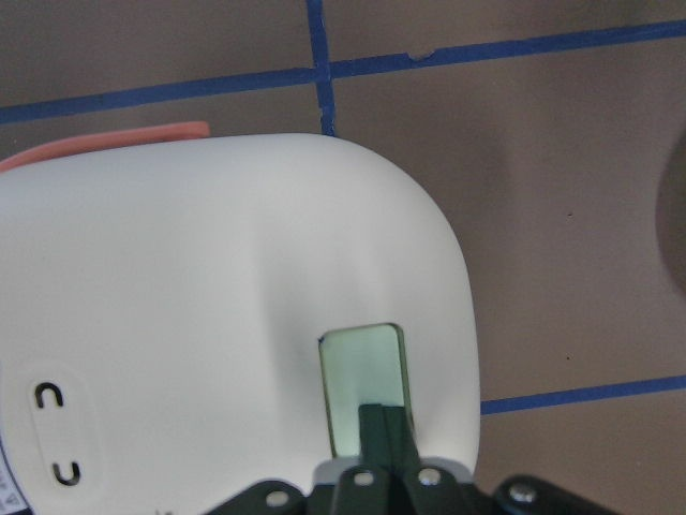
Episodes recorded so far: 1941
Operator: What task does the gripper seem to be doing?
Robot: It seems to be handling a small pale green rectangular object over a large white container or appliance.
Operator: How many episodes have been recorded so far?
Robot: 1941 episodes
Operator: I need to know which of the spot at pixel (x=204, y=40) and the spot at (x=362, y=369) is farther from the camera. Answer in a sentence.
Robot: Comparing how far the spot at pixel (x=204, y=40) and the spot at (x=362, y=369) are from the camera, the farther is the spot at pixel (x=204, y=40).
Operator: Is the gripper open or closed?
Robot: The gripper looks closed, with its fingers together at the bottom of the photo.
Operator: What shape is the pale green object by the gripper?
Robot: A flat rectangle with rounded corners
